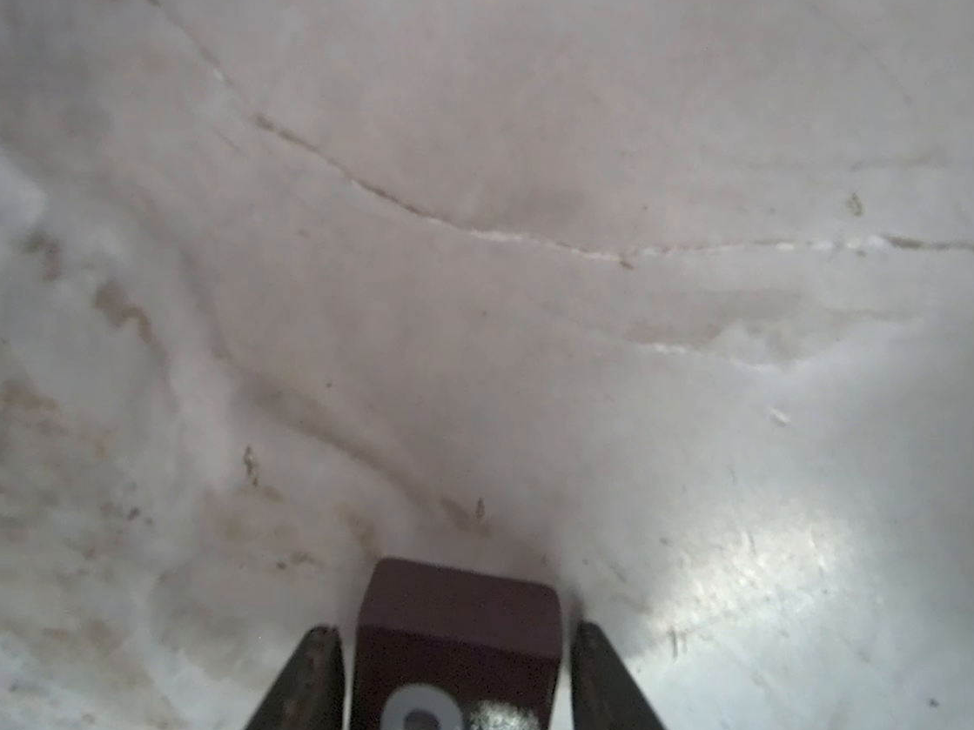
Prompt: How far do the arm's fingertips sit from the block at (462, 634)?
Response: 1.3 cm

